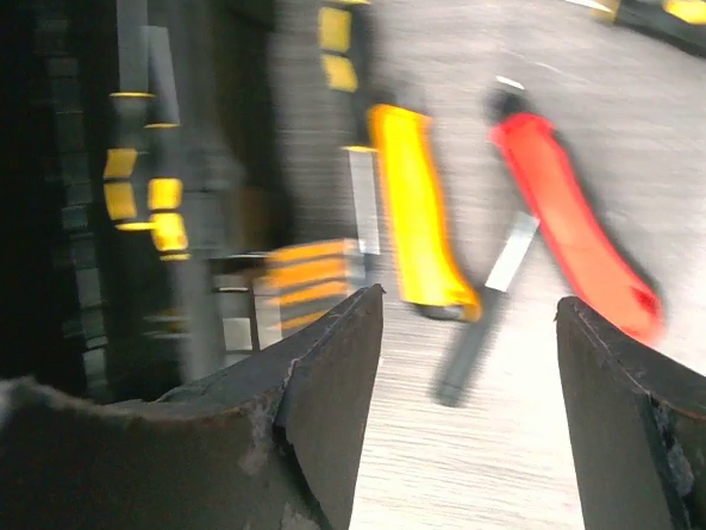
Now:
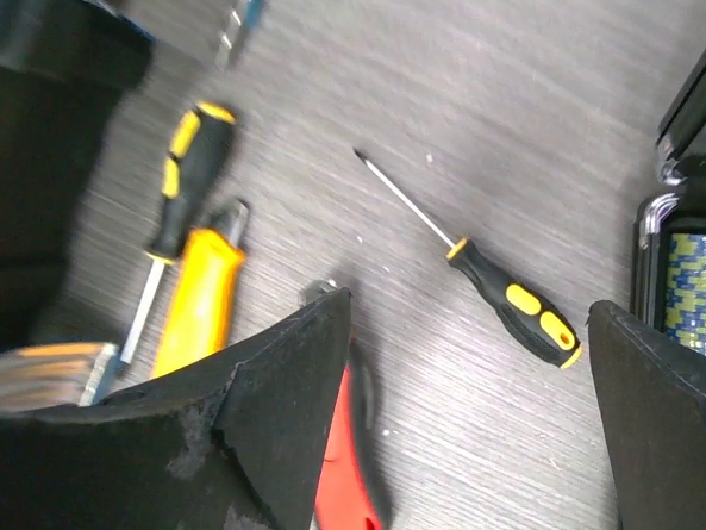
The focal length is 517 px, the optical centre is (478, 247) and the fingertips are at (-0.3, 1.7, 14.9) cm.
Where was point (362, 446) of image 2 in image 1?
[603, 230]
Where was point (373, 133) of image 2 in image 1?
out of view
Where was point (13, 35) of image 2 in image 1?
out of view
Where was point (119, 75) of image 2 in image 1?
[260, 24]
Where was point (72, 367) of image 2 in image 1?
[326, 268]
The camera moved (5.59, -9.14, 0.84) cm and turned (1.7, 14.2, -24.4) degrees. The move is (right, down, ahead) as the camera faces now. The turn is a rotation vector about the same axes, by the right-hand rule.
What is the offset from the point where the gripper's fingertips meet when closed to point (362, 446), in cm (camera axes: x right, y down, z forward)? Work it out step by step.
Match in image 1: (603, 230)
Lens distortion: small
With the camera's turn undone = (603, 230) rotated by (-1.7, -14.2, 24.4) degrees = (469, 270)
Disparity in y = 270 - 446 = -176 px
Pixels from centre = 270 - 247 = 23 px
Depth = (focal length * move down - pixels from centre * move ahead) / disparity = (517 * (-9.14) - 23 * 0.84) / (-176) = (-4725.38 - 19.32) / (-176) = -4744.7 / (-176) = 27.0 cm
Right of the camera = (x - centre x) * depth / focal length = (362 - 478) * 27.0 / 517 = -6.1 cm
Down from the camera = (y - centre y) * depth / focal length = (446 - 247) * 27.0 / 517 = 10.4 cm
From the fingertips = (right, down, depth) - fingertips = (-6.1, 10.4, 27.0) - (-0.3, 1.7, 14.9) = (-5.8, 8.7, 12.1) cm
Between the fingers? no
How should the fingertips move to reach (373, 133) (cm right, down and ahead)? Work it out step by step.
Match in image 1: out of view, so can't triangulate
Estimated depth ~ 27.7 cm
Right of the camera = (x - centre x) * depth / focal length = (373 - 478) * 27.7 / 517 = -5.6 cm
Down from the camera = (y - centre y) * depth / focal length = (133 - 247) * 27.7 / 517 = -6.1 cm
From the fingertips = (right, down, depth) - fingertips = (-5.6, -6.1, 27.7) - (-0.3, 1.7, 14.9) = (-5.3, -7.8, 12.8) cm
Between the fingers? no
